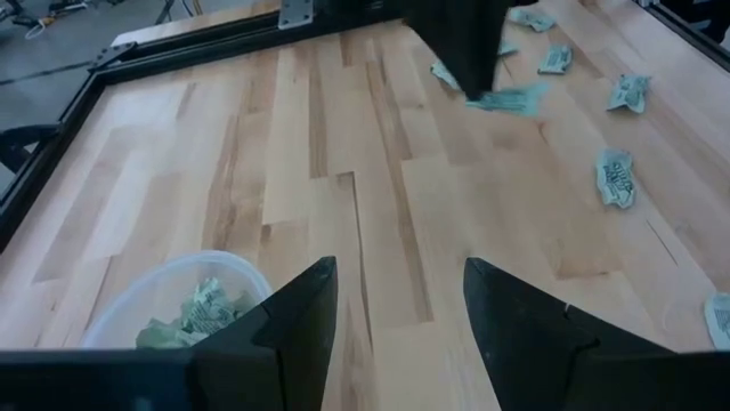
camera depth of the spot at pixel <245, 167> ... 15 in
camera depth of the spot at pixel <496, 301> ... 3 in
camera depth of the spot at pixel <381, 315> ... 10 in
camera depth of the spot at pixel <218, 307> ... 8 in
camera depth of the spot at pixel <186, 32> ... 23 in
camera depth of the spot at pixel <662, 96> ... 13 in
